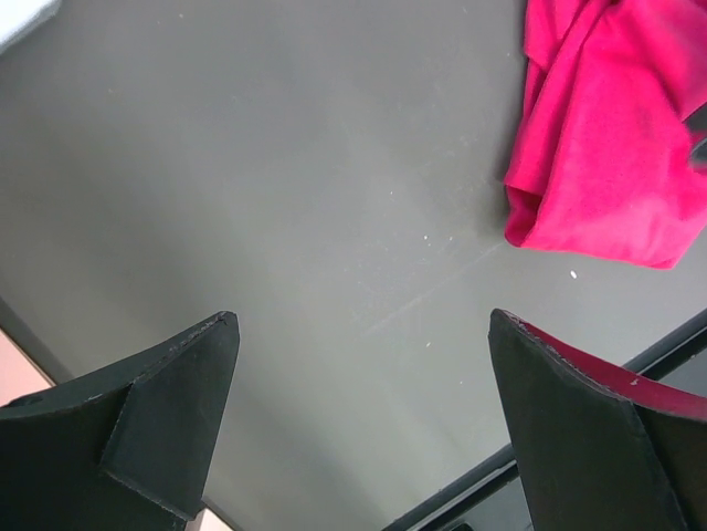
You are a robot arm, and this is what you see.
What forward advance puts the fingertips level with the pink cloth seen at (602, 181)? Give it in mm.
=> 168 mm
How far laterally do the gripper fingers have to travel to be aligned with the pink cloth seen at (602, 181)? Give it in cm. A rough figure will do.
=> 17 cm to the right
